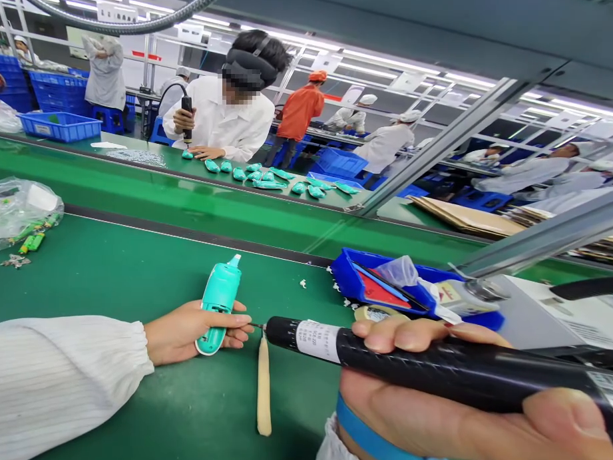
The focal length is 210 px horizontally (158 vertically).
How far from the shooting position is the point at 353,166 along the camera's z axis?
3337mm

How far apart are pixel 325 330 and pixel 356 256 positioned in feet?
0.97

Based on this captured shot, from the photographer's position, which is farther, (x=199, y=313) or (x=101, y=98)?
(x=101, y=98)

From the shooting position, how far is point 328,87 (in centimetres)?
299.8

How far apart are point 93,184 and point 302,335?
0.83 m

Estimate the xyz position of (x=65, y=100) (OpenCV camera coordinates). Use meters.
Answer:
(-2.326, -1.862, 1.312)

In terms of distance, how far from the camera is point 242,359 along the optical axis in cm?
24.7

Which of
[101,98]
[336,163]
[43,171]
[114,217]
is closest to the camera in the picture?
[114,217]

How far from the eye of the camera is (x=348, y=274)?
43.1cm

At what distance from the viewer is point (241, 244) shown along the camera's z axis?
0.41m

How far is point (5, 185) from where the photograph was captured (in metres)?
0.17

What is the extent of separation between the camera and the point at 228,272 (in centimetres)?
26.9

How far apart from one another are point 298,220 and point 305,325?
2.316 feet

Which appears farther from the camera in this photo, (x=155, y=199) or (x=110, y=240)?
(x=155, y=199)

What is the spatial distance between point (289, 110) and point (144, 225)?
334.8 cm

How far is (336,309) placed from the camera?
1.309 feet

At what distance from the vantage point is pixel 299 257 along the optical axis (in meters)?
0.47

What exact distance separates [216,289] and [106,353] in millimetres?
139

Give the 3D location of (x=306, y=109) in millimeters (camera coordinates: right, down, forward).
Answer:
(0, -2005, 2908)

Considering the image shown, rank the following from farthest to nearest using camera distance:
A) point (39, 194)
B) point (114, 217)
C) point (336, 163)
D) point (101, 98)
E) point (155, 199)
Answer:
point (336, 163) → point (101, 98) → point (155, 199) → point (114, 217) → point (39, 194)

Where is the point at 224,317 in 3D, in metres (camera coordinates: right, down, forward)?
(-0.081, 0.128, 0.219)

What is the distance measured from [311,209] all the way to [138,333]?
2.508 feet
